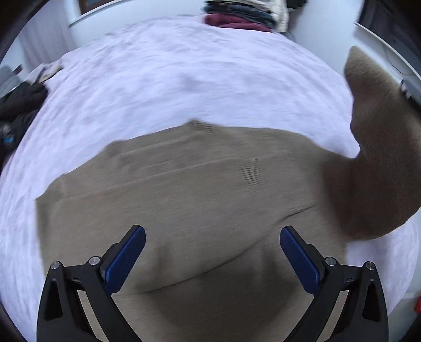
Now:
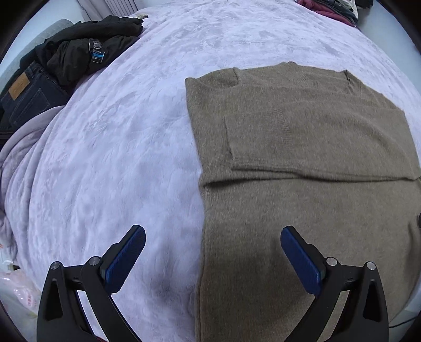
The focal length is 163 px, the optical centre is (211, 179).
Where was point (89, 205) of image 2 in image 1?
out of view
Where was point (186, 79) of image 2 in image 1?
[33, 203]
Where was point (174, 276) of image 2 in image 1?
out of view
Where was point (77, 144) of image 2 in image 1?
out of view
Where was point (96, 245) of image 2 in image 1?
out of view
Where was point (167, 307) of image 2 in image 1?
out of view
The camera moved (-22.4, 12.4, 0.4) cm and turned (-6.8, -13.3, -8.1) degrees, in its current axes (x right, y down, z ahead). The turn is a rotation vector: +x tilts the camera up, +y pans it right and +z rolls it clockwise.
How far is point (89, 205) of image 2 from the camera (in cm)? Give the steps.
In image 1: out of view, so can't triangulate
Depth by eye: about 19.2 cm
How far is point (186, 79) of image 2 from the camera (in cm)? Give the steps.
In image 1: (33, 203)
Lens distortion: too large to triangulate
Depth by eye: about 20.3 cm
